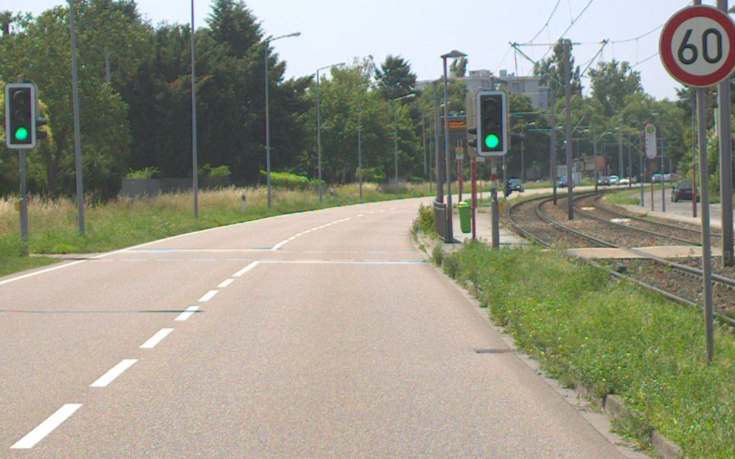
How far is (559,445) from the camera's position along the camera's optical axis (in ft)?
47.0

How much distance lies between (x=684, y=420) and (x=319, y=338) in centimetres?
982

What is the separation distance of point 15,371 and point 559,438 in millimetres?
6169

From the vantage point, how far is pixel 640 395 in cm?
1612

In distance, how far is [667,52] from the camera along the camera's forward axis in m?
18.1

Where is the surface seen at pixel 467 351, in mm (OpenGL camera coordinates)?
(882, -1071, -22424)

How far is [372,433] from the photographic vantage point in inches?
584

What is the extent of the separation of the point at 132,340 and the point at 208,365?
322 centimetres

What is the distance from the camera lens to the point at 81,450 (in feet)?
45.7

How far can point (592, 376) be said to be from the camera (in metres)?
18.7

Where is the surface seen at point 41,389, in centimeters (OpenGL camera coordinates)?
(-231, -113, -1788)

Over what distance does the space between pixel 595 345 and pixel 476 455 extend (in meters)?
6.49

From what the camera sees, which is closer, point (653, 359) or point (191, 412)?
point (191, 412)

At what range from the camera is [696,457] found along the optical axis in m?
13.0

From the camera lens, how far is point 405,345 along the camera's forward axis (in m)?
22.9

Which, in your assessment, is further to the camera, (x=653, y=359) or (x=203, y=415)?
(x=653, y=359)

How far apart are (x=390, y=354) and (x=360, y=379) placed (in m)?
2.79

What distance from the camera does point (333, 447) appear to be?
1418cm

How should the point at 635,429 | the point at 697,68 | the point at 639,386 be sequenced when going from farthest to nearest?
the point at 697,68
the point at 639,386
the point at 635,429

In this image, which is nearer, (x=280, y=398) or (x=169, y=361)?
(x=280, y=398)

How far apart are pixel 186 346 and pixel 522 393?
5.45 metres

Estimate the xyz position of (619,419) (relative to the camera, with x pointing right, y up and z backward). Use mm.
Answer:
(1579, -1185, -15838)

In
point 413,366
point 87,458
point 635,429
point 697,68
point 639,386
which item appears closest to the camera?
point 87,458
